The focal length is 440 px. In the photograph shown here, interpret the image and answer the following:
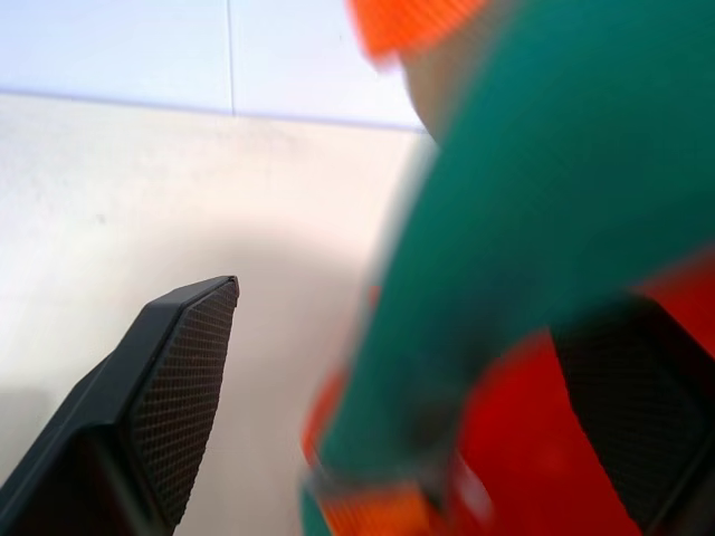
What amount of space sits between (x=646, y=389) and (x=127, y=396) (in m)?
0.078

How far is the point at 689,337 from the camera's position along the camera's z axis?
6.9 centimetres

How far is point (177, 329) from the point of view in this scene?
0.070m

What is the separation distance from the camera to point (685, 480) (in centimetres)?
6.3

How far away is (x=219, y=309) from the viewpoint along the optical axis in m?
0.091

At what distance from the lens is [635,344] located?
0.234 feet

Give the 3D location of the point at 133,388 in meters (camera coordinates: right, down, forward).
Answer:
(-0.030, 0.017, 0.060)

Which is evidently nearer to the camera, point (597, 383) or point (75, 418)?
point (75, 418)

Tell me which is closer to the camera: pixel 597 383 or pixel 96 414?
pixel 96 414

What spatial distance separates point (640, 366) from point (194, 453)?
76mm

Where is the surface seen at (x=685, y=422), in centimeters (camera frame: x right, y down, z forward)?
(4.7, 2.2, 6.2)

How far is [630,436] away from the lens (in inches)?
2.90

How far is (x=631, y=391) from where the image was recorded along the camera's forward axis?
0.073 m

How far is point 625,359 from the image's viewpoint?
74mm

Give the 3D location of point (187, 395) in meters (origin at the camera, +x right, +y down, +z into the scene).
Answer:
(-0.027, 0.021, 0.073)

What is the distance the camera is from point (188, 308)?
75 millimetres

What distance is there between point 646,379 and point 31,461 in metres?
0.089

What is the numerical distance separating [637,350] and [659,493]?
0.85 inches
